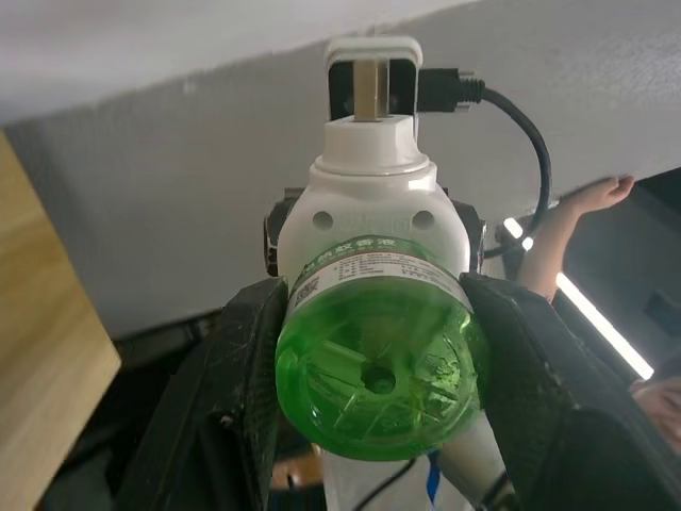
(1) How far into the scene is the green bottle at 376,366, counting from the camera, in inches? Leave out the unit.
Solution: 3.1
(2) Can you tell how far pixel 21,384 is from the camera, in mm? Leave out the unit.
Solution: 319
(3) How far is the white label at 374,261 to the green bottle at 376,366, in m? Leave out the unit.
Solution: 0.020
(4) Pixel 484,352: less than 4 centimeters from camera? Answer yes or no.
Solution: no
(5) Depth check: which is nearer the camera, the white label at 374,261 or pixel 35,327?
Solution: white label at 374,261
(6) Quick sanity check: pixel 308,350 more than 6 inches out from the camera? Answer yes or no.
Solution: no
